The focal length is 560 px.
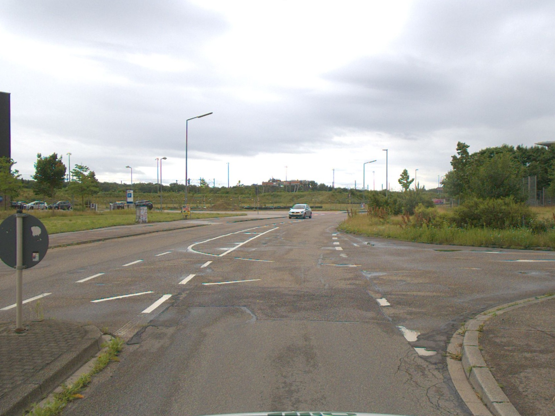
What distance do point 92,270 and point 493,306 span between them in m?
9.01

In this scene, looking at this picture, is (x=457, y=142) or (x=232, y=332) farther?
(x=457, y=142)

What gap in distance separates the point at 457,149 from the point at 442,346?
37.5 metres

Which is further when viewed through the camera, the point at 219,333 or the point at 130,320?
the point at 130,320

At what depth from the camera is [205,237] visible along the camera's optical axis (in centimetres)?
2564

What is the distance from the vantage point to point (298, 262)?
15696mm

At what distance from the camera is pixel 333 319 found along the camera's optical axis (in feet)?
25.9

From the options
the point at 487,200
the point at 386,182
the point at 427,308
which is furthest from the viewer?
the point at 386,182

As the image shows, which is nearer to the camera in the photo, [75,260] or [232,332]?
[232,332]

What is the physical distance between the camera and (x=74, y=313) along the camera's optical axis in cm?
805

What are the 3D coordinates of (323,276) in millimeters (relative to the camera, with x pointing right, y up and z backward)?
(1035, -1475, -12589)

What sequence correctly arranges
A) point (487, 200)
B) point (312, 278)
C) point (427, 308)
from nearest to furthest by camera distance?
1. point (427, 308)
2. point (312, 278)
3. point (487, 200)

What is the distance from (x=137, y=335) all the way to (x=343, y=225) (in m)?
29.1

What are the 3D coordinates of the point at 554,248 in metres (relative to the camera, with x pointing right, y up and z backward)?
(10.80, -1.51, -21.77)

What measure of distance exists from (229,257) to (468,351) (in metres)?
11.6

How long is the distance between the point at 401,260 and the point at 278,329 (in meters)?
9.99

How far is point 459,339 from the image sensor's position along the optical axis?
682 cm

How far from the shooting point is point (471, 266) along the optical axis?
47.8 ft

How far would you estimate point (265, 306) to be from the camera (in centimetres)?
860

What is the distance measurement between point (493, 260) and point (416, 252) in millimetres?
3422

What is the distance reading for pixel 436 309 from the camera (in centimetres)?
876

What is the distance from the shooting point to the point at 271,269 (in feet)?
46.2

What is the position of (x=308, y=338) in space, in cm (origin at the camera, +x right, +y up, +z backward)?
(37, -147, -665)
